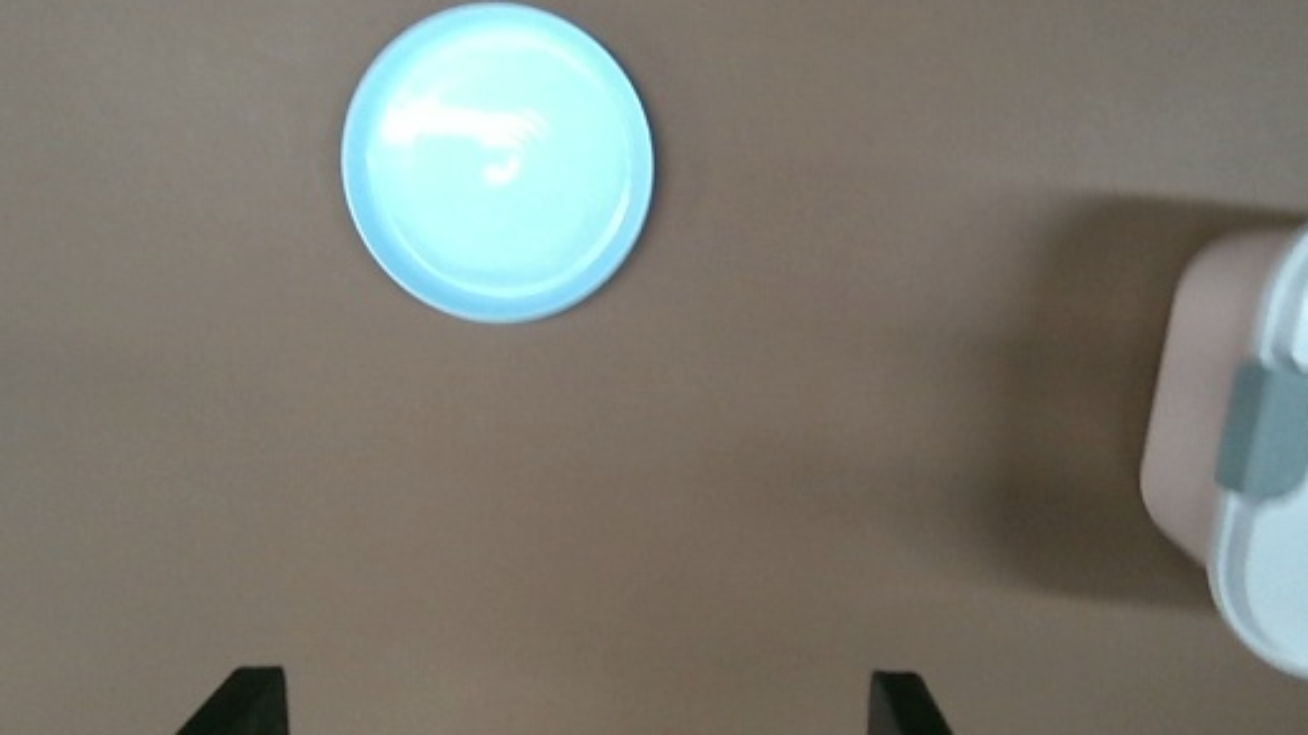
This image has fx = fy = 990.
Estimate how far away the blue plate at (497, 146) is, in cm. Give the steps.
True size ~ 18.8 cm
Edges: (497, 3), (497, 321)
Size in the image = 321 - 3 = 318 px
Distance from the camera = focal length * true size / size in the image = 990 * 18.8 / 318 = 58.5 cm
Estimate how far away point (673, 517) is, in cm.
63.4
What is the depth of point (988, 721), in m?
0.65
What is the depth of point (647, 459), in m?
0.63
